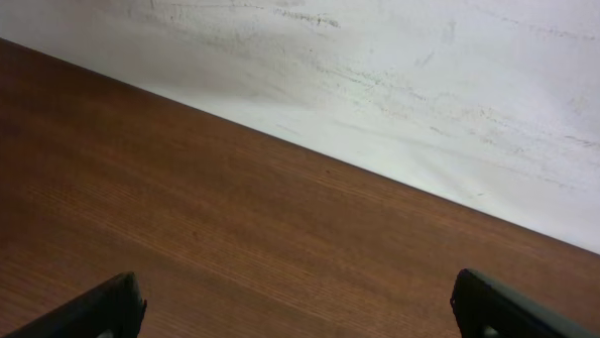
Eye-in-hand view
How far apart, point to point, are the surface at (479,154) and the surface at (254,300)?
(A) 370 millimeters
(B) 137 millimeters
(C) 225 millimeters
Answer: C
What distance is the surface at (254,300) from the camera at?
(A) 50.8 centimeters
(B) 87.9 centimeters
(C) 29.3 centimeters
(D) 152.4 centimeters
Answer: C
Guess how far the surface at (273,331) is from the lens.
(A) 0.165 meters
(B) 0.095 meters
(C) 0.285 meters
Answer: C
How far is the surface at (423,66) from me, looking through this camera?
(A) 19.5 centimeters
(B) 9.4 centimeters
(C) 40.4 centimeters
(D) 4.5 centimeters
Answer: A
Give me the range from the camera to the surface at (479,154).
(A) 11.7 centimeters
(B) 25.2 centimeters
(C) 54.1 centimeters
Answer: B
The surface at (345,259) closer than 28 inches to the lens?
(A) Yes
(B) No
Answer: A
